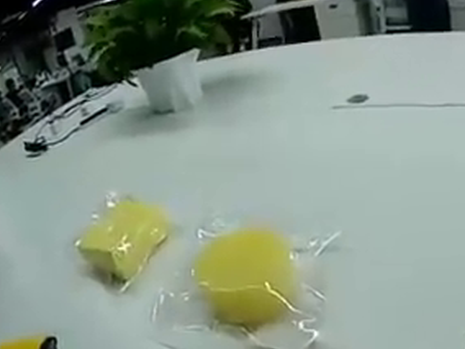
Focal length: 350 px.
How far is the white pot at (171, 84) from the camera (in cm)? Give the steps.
Real span ≈ 12.9 cm
Edges: (147, 96), (198, 76)
Apparent span = √((198 − 147)² + (96 − 76)²) = 55 px
Depth = focal length × real span ÷ apparent span = 350 × 12.9 ÷ 55 = 82.1 cm
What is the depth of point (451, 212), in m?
0.293
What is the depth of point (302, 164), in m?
0.437
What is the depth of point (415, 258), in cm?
26.4
